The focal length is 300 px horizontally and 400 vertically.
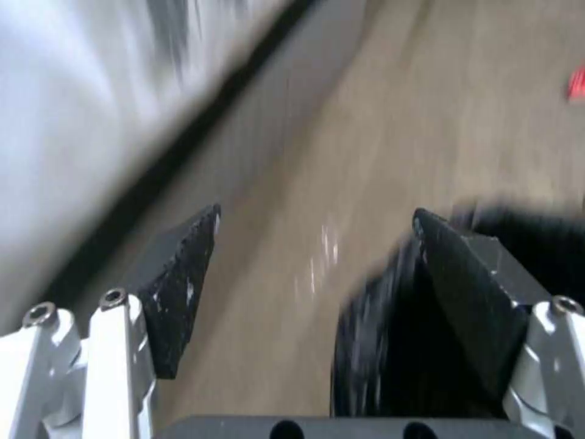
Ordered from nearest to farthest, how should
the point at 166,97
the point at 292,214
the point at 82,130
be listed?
the point at 82,130 < the point at 166,97 < the point at 292,214

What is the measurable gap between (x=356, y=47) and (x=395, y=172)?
16.19 inches

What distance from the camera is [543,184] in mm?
602

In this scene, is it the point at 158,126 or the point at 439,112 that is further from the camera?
the point at 439,112

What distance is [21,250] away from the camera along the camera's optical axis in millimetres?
189

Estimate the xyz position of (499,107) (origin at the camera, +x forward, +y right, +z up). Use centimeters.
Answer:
(73.1, 50.8, 21.4)

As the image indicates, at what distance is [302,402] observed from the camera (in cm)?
41.1

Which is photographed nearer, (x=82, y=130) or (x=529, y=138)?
(x=82, y=130)

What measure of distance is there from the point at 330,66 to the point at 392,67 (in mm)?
185

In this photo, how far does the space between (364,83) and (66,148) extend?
2.420 ft

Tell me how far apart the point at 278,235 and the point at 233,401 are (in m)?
0.226

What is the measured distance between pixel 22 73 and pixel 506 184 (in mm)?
731

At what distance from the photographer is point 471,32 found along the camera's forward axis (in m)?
0.923

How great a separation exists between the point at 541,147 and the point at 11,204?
0.869 metres

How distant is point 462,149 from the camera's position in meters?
0.661

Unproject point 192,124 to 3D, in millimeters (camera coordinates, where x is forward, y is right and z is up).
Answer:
(352, -122, 87)

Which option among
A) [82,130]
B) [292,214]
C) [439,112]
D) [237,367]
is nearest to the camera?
[82,130]

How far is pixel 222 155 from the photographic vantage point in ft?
1.593

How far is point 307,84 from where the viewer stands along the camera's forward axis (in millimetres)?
698

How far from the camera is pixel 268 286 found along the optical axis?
50.1 centimetres

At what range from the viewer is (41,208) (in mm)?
189

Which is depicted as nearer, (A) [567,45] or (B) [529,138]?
(B) [529,138]

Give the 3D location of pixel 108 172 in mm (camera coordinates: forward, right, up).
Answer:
(237, -150, 30)
